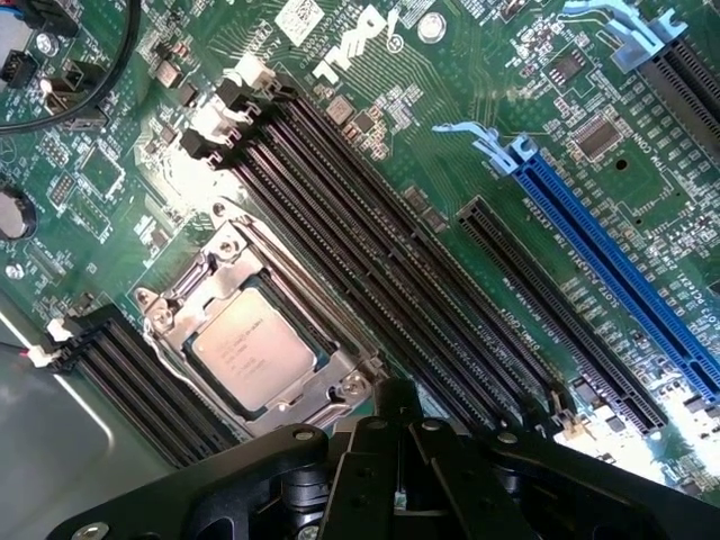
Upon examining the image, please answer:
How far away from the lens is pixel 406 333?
156 millimetres

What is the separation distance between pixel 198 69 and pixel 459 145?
0.307ft

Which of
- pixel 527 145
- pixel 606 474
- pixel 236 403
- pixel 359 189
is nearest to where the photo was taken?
pixel 606 474

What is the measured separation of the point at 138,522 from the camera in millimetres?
73

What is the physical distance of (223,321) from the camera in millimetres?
171

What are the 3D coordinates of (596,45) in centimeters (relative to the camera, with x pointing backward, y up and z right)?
(-12.0, 6.3, 6.5)

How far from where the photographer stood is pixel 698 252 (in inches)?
5.04

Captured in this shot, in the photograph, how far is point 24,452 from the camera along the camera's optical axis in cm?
18.0

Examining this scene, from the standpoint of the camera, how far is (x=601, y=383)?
0.443 ft

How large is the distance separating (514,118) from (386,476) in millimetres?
105

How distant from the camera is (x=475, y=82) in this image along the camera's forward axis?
13.1 centimetres

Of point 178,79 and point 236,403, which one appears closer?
point 178,79

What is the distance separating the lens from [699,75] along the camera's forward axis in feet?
0.353

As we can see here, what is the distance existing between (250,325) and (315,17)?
0.354ft

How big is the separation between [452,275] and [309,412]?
80 mm

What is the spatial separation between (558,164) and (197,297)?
136 millimetres

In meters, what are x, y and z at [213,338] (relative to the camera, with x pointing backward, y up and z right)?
(-0.175, -0.025, -0.058)

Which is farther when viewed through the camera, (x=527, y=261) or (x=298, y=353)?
(x=298, y=353)

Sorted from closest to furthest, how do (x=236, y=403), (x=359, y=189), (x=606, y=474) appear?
(x=606, y=474) < (x=359, y=189) < (x=236, y=403)

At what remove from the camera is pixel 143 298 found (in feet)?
0.623

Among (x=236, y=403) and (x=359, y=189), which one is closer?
(x=359, y=189)

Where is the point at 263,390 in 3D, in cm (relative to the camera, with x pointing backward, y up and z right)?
(-17.6, -4.6, -3.8)

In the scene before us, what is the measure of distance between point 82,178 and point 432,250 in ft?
0.475
